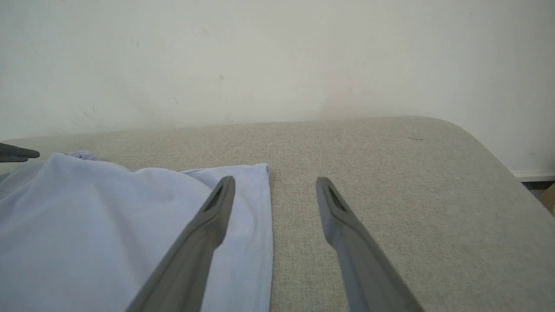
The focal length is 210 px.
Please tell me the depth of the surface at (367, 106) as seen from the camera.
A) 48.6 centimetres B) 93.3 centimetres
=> A
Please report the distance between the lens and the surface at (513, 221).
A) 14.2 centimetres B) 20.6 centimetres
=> B
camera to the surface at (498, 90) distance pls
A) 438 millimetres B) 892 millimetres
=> A
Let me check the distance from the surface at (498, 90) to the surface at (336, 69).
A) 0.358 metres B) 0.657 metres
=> A
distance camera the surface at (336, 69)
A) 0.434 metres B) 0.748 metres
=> A
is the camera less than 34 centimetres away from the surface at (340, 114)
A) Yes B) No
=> B
